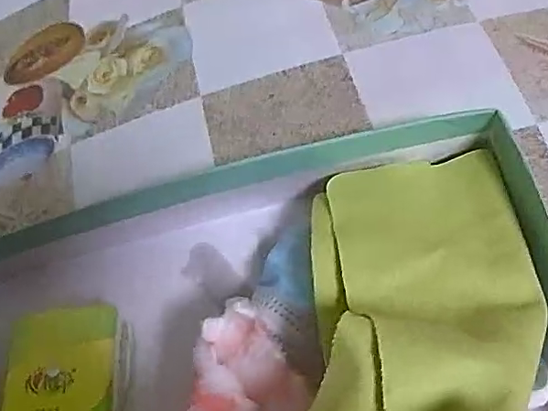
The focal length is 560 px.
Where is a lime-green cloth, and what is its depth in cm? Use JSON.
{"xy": [428, 299], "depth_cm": 16.8}
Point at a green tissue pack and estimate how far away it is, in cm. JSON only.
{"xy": [68, 358], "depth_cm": 17.6}
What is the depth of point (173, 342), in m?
0.201
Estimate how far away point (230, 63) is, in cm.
24.0
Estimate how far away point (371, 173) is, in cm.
19.5
